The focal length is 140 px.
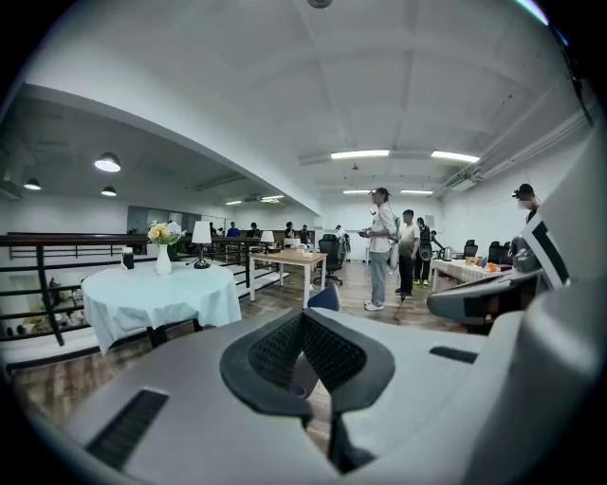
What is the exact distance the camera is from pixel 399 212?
5.544 meters

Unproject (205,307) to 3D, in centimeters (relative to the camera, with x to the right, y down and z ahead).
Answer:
(-43.8, 30.9, 54.6)

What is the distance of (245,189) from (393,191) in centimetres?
653.0

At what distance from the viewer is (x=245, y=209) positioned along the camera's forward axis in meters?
6.484

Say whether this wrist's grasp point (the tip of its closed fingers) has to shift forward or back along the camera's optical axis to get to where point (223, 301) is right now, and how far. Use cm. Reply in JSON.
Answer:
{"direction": "forward", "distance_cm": 57.5}

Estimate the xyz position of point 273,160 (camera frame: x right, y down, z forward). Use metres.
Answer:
(-0.634, -1.794, 2.967)

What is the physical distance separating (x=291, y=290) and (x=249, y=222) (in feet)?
15.578

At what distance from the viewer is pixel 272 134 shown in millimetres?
2836

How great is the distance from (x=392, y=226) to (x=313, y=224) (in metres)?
4.728

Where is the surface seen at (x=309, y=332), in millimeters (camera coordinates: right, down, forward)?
(6, 68, 94)

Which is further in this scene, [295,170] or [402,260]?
[295,170]

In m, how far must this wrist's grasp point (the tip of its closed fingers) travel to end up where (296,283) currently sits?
3.155

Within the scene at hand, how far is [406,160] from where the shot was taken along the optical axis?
3523mm

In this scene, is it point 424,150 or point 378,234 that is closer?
point 378,234

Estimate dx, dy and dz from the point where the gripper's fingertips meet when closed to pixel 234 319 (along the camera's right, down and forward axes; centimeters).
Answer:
(-45.2, 47.9, 72.0)

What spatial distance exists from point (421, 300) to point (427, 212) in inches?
203.66

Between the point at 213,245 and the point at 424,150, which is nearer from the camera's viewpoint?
the point at 424,150

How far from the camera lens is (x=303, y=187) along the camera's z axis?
4.658 meters

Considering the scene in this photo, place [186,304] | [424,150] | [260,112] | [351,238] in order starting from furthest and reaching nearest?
[351,238] → [424,150] → [260,112] → [186,304]

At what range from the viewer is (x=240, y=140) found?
78.90 inches

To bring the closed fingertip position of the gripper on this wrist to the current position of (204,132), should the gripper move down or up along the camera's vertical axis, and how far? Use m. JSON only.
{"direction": "up", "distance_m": 1.449}

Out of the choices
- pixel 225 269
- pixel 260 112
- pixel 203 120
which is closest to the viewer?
pixel 225 269

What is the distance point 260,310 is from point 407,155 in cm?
506.5

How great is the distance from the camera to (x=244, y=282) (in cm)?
234.0

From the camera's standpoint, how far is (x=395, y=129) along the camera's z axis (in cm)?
249.7

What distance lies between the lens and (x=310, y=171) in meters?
4.917

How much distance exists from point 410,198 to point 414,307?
217.54 inches
